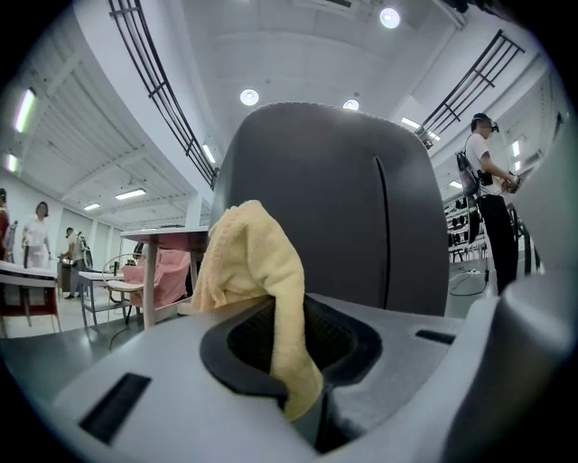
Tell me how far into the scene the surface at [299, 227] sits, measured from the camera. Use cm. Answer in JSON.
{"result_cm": 13.3}
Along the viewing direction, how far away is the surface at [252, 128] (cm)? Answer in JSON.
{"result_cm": 13.3}
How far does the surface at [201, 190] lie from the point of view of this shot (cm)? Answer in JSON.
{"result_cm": 303.8}
